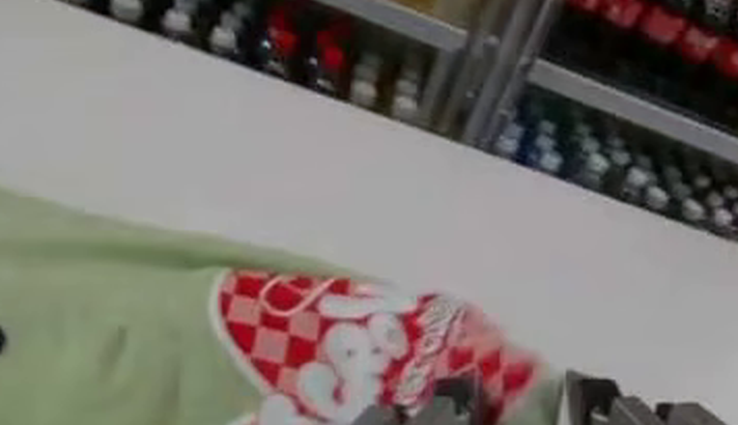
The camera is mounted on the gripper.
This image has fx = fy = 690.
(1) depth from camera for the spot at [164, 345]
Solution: Estimated at 29.9 centimeters.
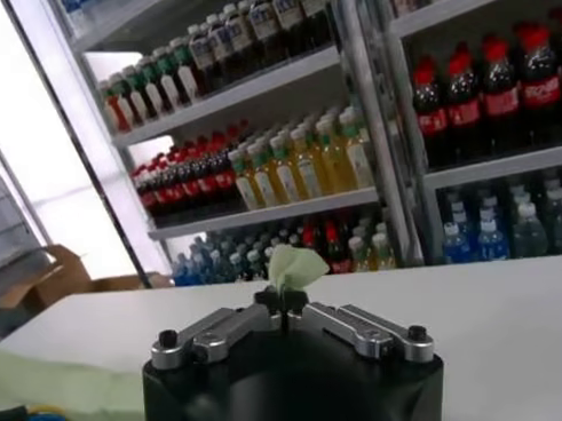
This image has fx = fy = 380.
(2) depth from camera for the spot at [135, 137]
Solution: Estimated at 127.4 centimeters.
